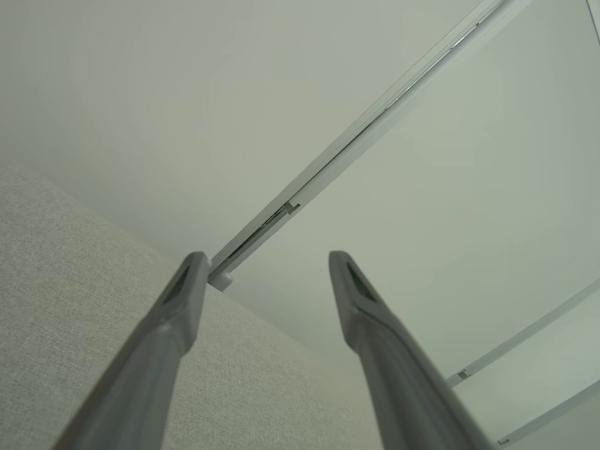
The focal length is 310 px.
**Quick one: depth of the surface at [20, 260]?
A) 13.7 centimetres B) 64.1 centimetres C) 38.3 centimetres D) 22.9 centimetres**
D

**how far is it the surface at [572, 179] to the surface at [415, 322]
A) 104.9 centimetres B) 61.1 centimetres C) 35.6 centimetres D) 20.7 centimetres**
B

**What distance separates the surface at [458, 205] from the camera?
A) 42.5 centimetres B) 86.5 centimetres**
B

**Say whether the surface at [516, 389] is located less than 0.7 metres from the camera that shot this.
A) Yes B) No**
B

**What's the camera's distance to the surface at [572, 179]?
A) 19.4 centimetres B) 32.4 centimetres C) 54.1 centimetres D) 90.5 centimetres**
D

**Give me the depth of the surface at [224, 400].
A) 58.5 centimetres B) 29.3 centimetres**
B

